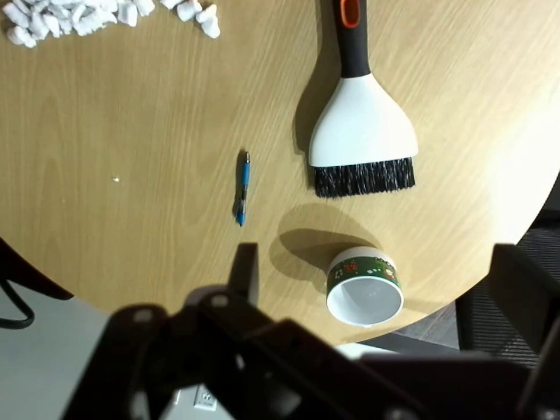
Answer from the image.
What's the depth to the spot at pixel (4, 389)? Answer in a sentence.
The spot at pixel (4, 389) sits 128.2 cm from the camera.
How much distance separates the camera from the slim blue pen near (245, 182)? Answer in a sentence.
Seen from the camera, the slim blue pen near (245, 182) lies at a depth of 65.2 cm.
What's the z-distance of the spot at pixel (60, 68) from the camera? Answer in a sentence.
Seen from the camera, the spot at pixel (60, 68) lies at a depth of 57.0 cm.
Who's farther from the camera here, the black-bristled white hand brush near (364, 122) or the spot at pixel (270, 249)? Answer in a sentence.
Of the black-bristled white hand brush near (364, 122) and the spot at pixel (270, 249), the one sitting further away is the spot at pixel (270, 249).
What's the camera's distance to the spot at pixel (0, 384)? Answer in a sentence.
The camera is separated from the spot at pixel (0, 384) by 128.5 cm.
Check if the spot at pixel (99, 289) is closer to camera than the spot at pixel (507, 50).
no
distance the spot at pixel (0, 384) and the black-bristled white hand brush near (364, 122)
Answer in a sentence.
As the crow flies, the spot at pixel (0, 384) to the black-bristled white hand brush near (364, 122) is 133.9 cm.
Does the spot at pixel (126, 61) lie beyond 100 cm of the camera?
no
